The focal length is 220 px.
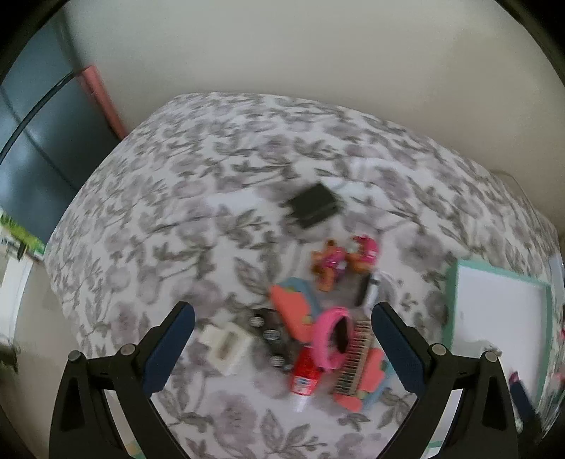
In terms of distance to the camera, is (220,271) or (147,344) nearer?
(147,344)

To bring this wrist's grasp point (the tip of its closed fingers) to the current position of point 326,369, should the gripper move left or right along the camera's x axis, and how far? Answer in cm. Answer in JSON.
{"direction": "right", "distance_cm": 4.2}

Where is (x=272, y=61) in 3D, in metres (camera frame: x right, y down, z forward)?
(-0.024, -0.443, 0.392)

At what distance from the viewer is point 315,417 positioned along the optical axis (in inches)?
6.87

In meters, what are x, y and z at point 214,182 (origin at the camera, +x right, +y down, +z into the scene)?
(-0.109, -0.099, 0.334)

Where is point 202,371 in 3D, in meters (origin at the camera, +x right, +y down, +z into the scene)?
(-0.092, 0.149, 0.207)

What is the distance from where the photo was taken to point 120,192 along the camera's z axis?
36.6 centimetres

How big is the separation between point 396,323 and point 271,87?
0.586 metres

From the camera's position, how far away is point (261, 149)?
359 mm

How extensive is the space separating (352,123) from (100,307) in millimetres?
570

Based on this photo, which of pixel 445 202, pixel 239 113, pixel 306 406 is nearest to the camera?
pixel 306 406

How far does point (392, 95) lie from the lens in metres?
0.333

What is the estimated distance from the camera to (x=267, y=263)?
26.1 centimetres

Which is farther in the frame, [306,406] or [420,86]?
[420,86]

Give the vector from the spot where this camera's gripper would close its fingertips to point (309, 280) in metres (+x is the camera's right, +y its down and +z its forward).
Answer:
(0.032, 0.009, 0.116)

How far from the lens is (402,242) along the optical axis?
0.251 meters

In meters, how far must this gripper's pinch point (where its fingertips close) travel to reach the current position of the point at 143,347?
0.085

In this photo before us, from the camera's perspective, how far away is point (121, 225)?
32.1 cm

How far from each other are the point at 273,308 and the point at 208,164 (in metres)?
0.276

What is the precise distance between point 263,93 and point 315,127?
0.242m

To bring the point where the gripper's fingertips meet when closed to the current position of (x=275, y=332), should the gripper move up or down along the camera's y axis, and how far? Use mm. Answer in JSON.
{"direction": "down", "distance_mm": 52}

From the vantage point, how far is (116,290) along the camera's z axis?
26.3cm

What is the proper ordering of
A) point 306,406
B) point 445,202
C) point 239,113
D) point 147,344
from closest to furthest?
point 147,344 < point 306,406 < point 445,202 < point 239,113

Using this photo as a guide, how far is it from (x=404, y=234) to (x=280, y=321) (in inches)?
7.48

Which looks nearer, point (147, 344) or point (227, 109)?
point (147, 344)

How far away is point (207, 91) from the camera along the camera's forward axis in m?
0.552

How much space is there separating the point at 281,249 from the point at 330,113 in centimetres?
32.2
